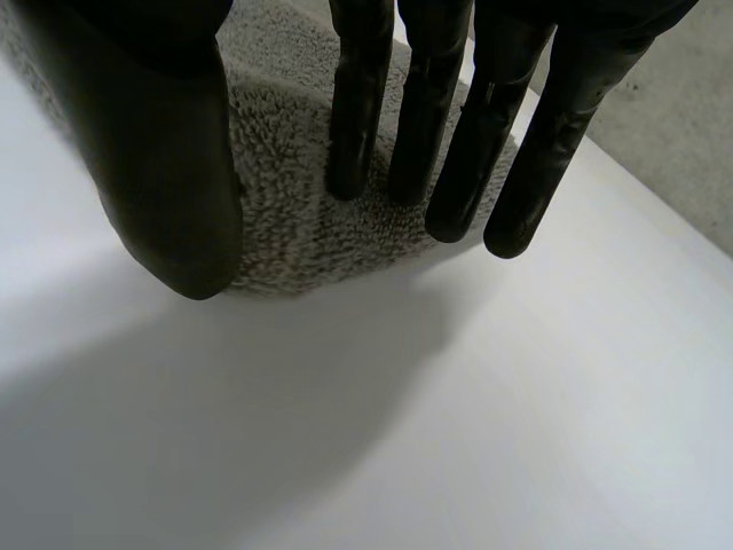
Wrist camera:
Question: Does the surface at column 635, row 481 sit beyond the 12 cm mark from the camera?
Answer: Yes

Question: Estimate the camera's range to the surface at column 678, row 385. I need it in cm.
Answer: About 23.7 cm

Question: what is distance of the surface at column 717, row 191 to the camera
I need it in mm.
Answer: About 543 mm

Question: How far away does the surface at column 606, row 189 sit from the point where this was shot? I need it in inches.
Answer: About 18.3 in

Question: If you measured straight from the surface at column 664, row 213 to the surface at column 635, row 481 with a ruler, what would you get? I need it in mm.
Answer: About 459 mm

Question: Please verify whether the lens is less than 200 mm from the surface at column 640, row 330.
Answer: No

